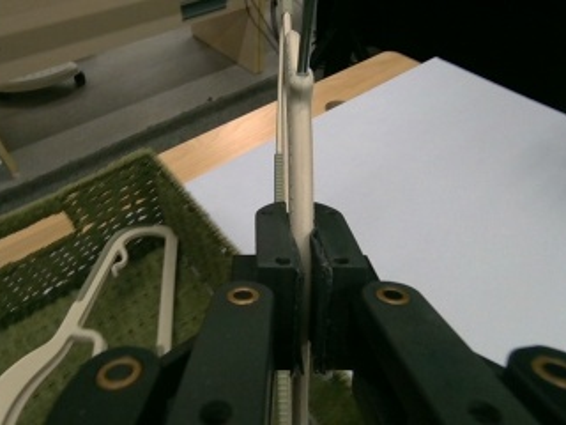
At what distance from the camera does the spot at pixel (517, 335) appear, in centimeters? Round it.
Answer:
38
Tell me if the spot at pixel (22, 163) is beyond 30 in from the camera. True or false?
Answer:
True.
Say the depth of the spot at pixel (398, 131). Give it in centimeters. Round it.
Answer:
59
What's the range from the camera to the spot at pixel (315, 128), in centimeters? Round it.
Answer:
58
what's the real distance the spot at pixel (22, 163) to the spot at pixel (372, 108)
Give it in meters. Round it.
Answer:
1.30
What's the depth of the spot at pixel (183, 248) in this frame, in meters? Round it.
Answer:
0.40
